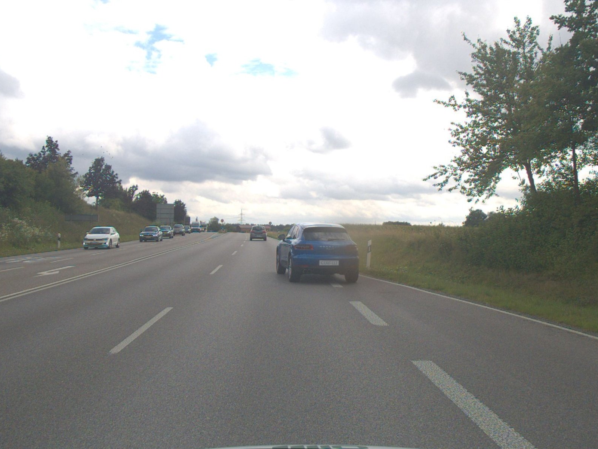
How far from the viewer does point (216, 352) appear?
7300mm

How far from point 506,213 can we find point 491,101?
4158mm

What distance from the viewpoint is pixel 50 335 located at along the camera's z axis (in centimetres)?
843

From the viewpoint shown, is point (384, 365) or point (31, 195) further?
point (31, 195)

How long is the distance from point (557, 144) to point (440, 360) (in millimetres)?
13102

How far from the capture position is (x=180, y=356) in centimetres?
702

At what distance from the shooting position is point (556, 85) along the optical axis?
60.3ft

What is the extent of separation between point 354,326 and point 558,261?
10.1m

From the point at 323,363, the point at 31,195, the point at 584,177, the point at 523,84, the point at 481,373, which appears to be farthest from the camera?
the point at 31,195

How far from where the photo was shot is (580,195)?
2010 cm

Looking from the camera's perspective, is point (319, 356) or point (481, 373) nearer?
point (481, 373)

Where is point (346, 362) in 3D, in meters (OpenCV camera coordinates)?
(0.53, 1.48, 6.84)

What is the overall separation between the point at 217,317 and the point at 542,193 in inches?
591

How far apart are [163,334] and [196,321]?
116 cm

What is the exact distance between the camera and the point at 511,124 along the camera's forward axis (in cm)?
2096

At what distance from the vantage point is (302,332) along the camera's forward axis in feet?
28.9

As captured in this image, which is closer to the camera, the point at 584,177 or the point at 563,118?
the point at 563,118

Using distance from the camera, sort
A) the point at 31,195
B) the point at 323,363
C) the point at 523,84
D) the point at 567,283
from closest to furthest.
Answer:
1. the point at 323,363
2. the point at 567,283
3. the point at 523,84
4. the point at 31,195

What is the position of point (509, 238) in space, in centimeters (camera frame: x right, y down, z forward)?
(672, 44, 1940)

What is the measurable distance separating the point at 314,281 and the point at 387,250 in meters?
12.8

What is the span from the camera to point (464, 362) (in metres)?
6.96

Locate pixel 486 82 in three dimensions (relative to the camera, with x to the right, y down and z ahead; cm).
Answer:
(711, -510, 2293)

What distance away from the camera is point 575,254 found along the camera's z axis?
16356 millimetres
